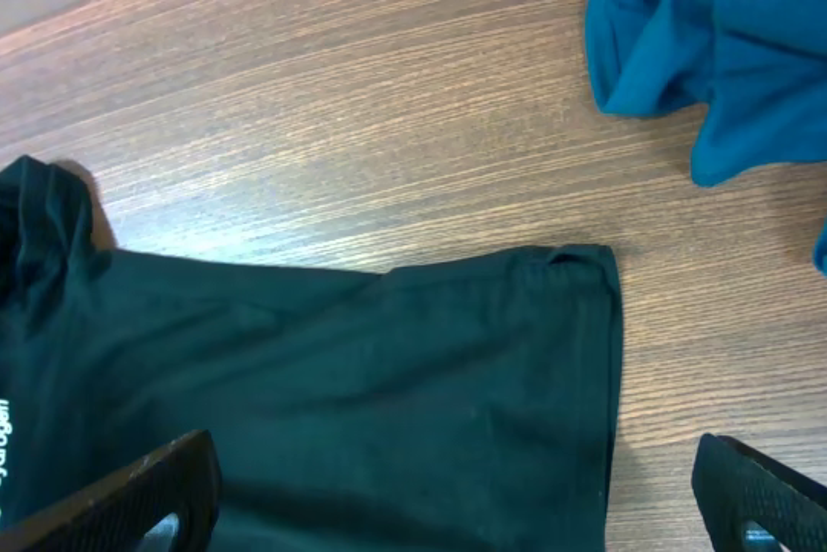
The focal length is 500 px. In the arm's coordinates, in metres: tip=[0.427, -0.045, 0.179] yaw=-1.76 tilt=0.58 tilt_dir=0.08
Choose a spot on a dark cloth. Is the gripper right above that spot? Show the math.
Dark cloth: pixel (398, 393)
Going straight down, the gripper lands at: (527, 381)
Gap right in the picture ≈ -0.075 m
Gap up in the picture ≈ -0.008 m
Picture right, in the arm's axes = (cos(yaw), sin(yaw)) = (cos(-1.76), sin(-1.76)) = (-0.188, -0.982)
Picture up, in the arm's axes = (-sin(yaw), cos(yaw)) = (0.982, -0.188)
Move = gap right · picture right + gap up · picture up = -0.075 · (-0.188, -0.982) + (-0.008) · (0.982, -0.188) = (0.006, 0.075) m
Goal = tip + move = (0.427, -0.045) + (0.006, 0.075) = (0.433, 0.030) m
Length of the move = √(0.006² + 0.075²) = 0.075 m
Lined up (within 0.02 m)? 0.075 ≥ 0.02, so no
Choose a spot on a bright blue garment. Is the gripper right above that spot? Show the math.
Bright blue garment: pixel (824, 77)
Going straight down, the gripper lands at: (527, 381)
Gap right in the picture ≈ 0.140 m
Gap up in the picture ≈ 0.142 m
Picture right, in the arm's axes = (cos(yaw), sin(yaw)) = (cos(-1.76), sin(-1.76)) = (-0.188, -0.982)
Picture up, in the arm's axes = (-sin(yaw), cos(yaw)) = (0.982, -0.188)
Move = gap right · picture right + gap up · picture up = 0.140 · (-0.188, -0.982) + 0.142 · (0.982, -0.188) = (0.113, -0.164) m
Goal = tip + move = (0.427, -0.045) + (0.113, -0.164) = (0.540, -0.209) m
Length of the move = √(0.113² + (-0.164)²) = 0.199 m
Lined up (within 0.02 m)? 0.199 ≥ 0.02, so no
